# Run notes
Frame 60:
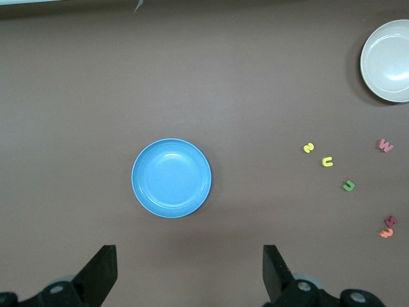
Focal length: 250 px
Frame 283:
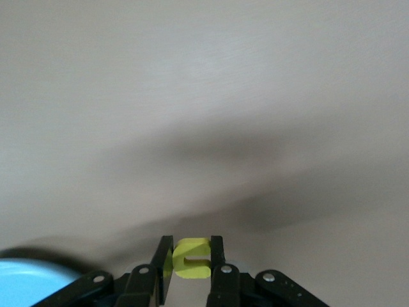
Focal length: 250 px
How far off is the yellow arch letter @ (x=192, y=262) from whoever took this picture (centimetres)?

Around 14.4 centimeters

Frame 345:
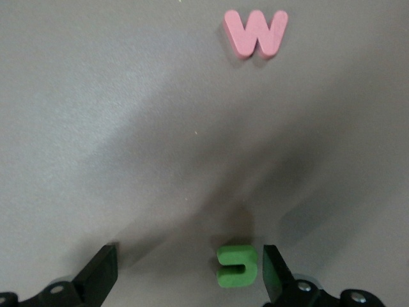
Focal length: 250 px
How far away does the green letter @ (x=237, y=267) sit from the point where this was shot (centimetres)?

Around 15.5 centimeters

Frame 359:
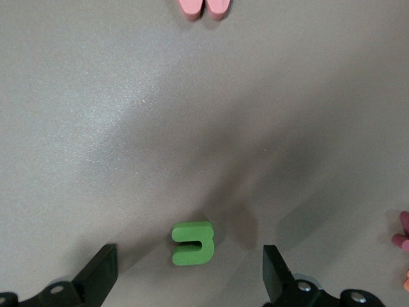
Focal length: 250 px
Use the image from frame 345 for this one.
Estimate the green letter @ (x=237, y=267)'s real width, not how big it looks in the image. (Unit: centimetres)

Around 2.3 centimeters

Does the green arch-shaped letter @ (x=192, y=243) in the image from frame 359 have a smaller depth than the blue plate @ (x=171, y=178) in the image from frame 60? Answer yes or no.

Yes

